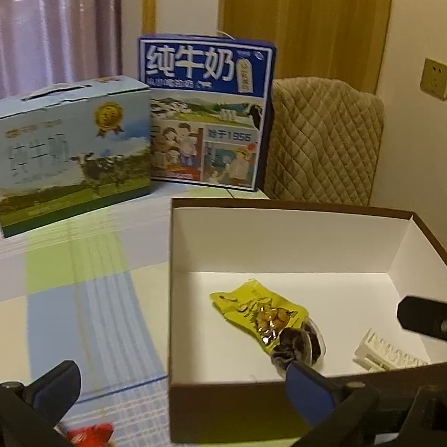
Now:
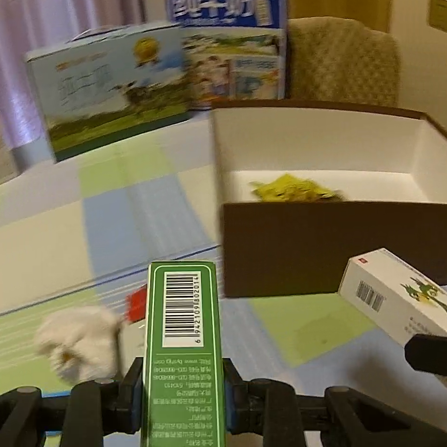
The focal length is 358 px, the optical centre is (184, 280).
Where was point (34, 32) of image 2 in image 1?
[7, 66]
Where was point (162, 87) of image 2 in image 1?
[124, 159]
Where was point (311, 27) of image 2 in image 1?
[295, 90]
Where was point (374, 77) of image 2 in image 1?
[356, 143]
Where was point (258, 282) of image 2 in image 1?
[209, 435]
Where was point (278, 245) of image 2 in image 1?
[232, 413]
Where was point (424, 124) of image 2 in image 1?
[410, 225]
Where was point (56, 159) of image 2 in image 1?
[4, 235]
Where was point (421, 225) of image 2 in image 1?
[398, 385]
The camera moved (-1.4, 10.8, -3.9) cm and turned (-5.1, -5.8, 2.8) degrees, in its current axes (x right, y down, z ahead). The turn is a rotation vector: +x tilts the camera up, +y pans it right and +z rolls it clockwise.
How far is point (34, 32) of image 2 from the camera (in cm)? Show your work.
Match in image 1: (7, 66)
Lens distortion: too large to triangulate
Depth by eye ≈ 111.0 cm
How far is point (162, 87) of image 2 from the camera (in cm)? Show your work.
Match in image 1: (124, 159)
Lens distortion: too large to triangulate
Depth by eye ≈ 58.4 cm
